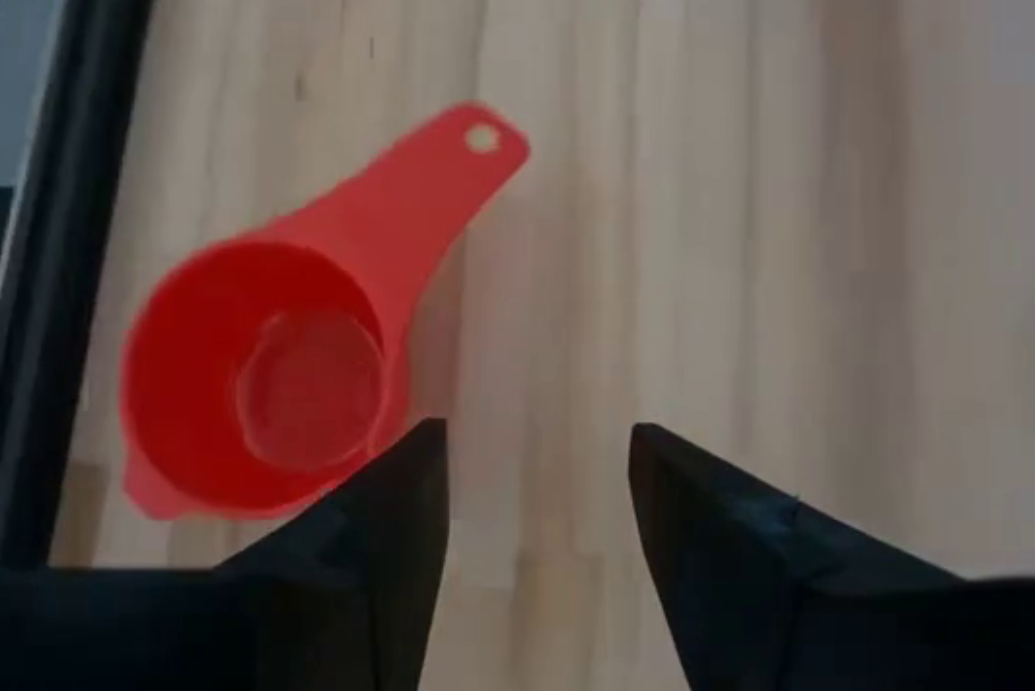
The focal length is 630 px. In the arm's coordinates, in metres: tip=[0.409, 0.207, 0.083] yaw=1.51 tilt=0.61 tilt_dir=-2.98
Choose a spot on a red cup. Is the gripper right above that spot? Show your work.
Red cup: at (269, 370)
Spot straight below the gripper: (574, 476)
Offset right in the image ≈ -0.093 m
Offset up in the image ≈ 0.032 m
Image right, in the arm's axes = (cos(yaw), sin(yaw)) = (cos(1.51), sin(1.51)) = (0.061, 0.998)
Image up, in the arm's axes = (-sin(yaw), cos(yaw)) = (-0.998, 0.061)
Move = offset right · image right + offset up · image up = -0.093 · (0.061, 0.998) + 0.032 · (-0.998, 0.061) = (-0.038, -0.091) m
Target = tip + move = (0.409, 0.207) + (-0.038, -0.091) = (0.371, 0.116) m
Length of the move = √((-0.038)² + (-0.091)²) = 0.099 m
Lined up (within 0.02 m)? 0.099 ≥ 0.02, so no
